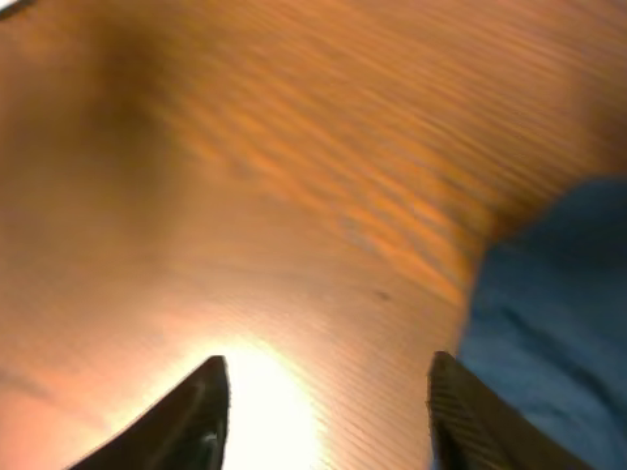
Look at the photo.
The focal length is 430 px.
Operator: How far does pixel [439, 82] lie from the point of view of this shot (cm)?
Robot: The camera is 26.4 cm from pixel [439, 82].
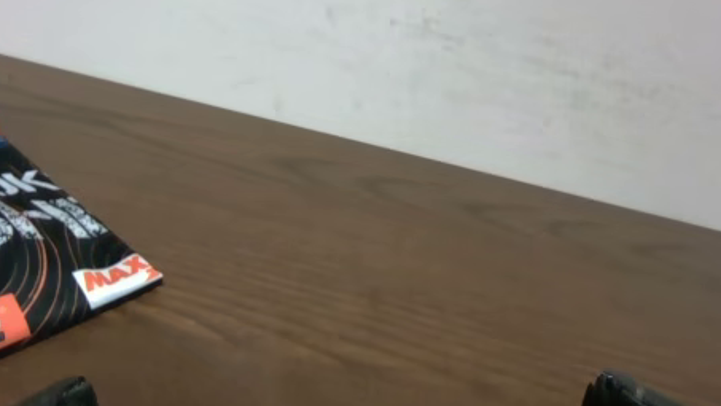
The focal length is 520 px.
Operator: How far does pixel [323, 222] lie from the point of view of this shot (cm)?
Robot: The camera is 45.6 cm from pixel [323, 222].
